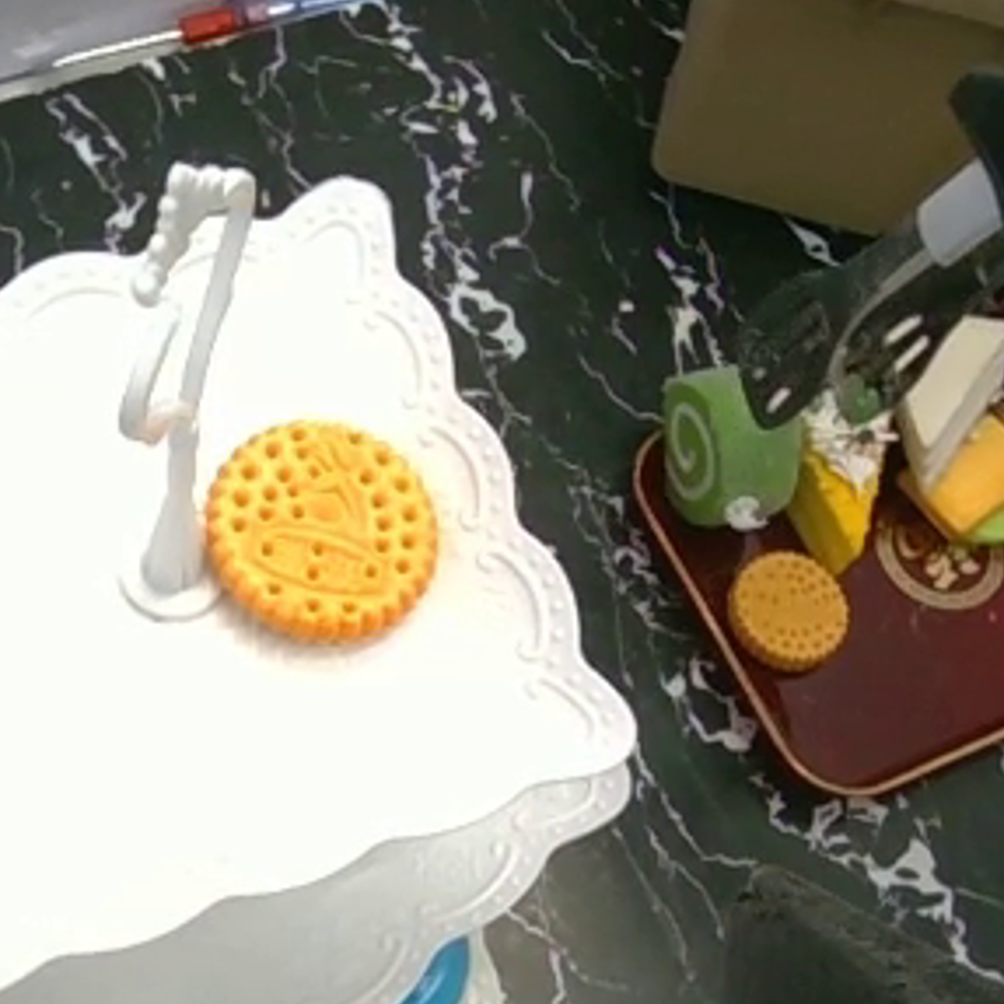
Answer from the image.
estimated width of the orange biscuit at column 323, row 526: 4.8 cm
